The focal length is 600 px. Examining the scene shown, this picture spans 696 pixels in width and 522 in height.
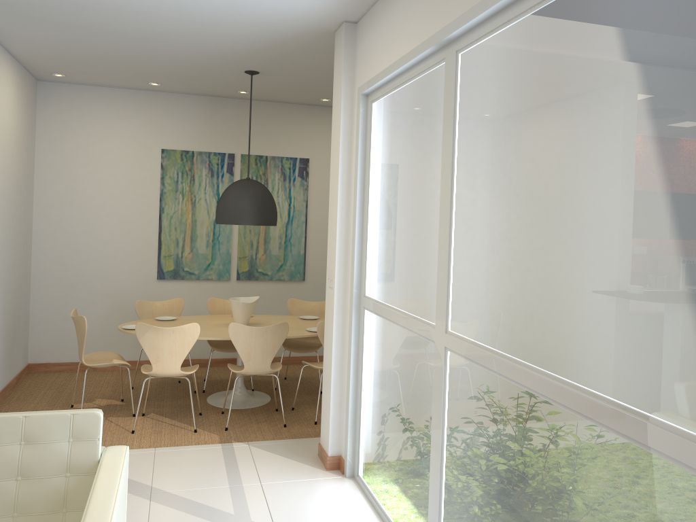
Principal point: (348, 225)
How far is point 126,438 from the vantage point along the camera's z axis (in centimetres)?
475

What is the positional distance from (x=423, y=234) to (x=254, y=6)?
2030 mm

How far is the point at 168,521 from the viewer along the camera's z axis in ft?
11.4

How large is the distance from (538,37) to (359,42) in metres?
2.17

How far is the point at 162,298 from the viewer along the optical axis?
6.95 metres

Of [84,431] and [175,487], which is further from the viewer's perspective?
[175,487]

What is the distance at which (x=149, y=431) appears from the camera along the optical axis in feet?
16.1

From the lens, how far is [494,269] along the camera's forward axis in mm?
2451

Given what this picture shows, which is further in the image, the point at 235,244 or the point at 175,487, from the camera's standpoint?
the point at 235,244

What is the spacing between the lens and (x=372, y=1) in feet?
12.7

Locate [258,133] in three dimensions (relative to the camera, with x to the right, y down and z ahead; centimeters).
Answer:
(-107, -110, 722)

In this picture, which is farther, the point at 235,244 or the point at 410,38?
the point at 235,244

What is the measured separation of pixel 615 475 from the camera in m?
1.75

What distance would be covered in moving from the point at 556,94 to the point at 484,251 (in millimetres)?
735

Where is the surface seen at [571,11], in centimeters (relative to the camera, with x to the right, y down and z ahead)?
(75, -72, 202)

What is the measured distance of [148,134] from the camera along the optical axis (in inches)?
271

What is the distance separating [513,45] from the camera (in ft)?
7.77

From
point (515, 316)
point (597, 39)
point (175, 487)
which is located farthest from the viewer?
point (175, 487)

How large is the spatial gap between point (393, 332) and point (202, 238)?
4046 millimetres

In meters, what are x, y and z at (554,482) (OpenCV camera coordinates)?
(0.69, 0.87, 2.02)

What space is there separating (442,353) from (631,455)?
48.2 inches

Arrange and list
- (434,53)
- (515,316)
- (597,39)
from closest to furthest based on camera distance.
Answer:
(597,39)
(515,316)
(434,53)

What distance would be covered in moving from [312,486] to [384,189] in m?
2.03
